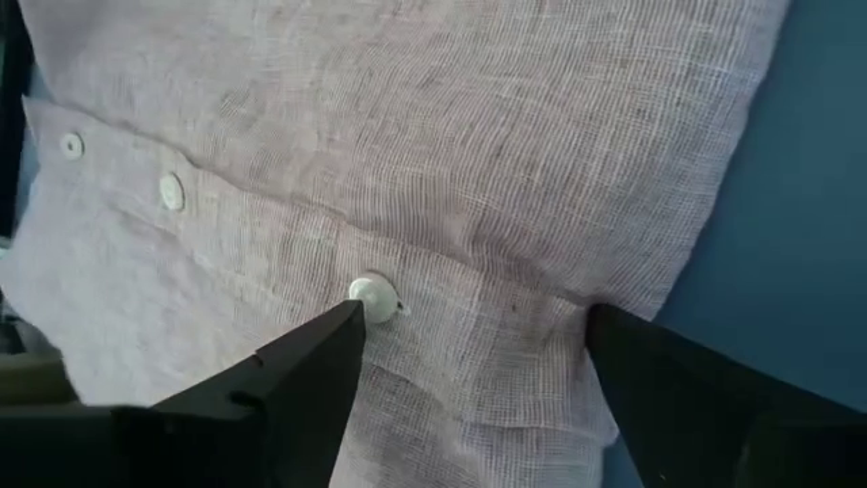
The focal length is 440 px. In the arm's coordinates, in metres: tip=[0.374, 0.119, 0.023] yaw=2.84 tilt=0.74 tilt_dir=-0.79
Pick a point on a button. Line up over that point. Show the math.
Button: pixel (373, 292)
Where the gripper would land: (477, 320)
Offset right in the image ≈ -0.025 m
Offset up in the image ≈ 0.007 m
Image right, in the arm's axes = (cos(yaw), sin(yaw)) = (cos(2.84), sin(2.84)) = (-0.955, 0.297)
Image up, in the arm's axes = (-sin(yaw), cos(yaw)) = (-0.297, -0.955)
Move = offset right × image right + offset up × image up = -0.025 × (-0.955, 0.297) + 0.007 × (-0.297, -0.955) = (0.022, -0.014) m
Target = tip + move = (0.374, 0.119) + (0.022, -0.014) = (0.396, 0.105) m
Distance to move = √(0.022² + (-0.014)²) = 0.026 m
Already lined up (within 0.02 m)? 0.026 ≥ 0.02, so no
